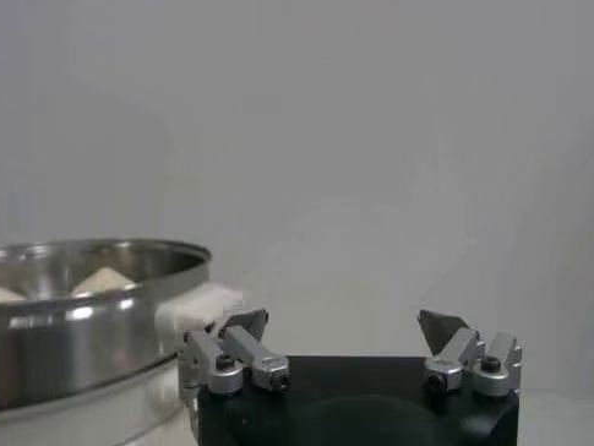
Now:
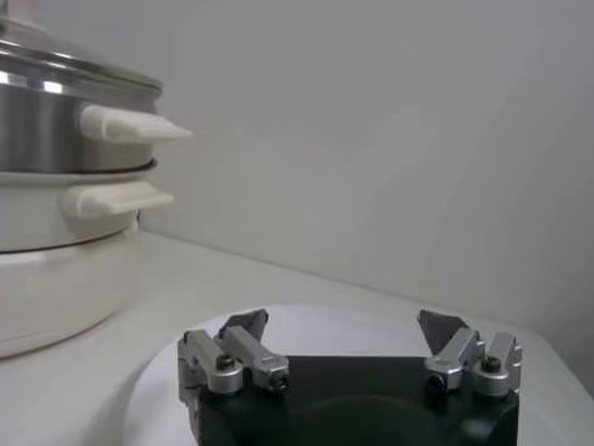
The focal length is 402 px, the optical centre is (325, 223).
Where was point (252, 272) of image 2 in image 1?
hidden
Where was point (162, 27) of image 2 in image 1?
[195, 169]
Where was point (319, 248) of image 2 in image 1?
[371, 348]
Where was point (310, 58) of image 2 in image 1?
[331, 174]
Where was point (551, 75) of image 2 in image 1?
[563, 153]
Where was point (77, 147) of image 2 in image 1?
[155, 344]
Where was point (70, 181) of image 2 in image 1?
[152, 375]
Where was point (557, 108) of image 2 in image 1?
[577, 182]
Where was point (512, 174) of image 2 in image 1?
[547, 250]
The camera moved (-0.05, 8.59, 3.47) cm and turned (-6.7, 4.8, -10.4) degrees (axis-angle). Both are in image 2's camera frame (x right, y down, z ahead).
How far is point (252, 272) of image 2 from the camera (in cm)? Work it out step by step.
Match in image 1: hidden, so can't triangulate
Depth by eye ≈ 57.1 cm
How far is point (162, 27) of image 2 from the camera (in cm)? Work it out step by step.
Match in image 1: (195, 169)
Lens distortion: small
With the camera's turn undone = (195, 169) rotated by (6.7, -4.8, 10.4) degrees = (170, 91)
Parallax in y = 91 - 27 = 64 px
Pixels from centre = 91 - 223 = -132 px
Depth = (focal length * move down - pixels from centre * move ahead) / parallax = (402 * 8.59 - (-132) * 3.47) / 64 = (3453.18 - (-458.04)) / 64 = 3911.22 / 64 = 61.1 cm
